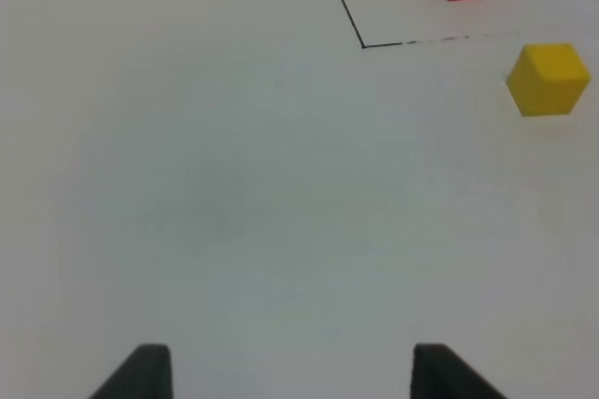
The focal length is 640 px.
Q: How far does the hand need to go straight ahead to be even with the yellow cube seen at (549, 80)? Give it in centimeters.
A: approx. 37.1 cm
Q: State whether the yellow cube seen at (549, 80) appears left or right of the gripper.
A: right
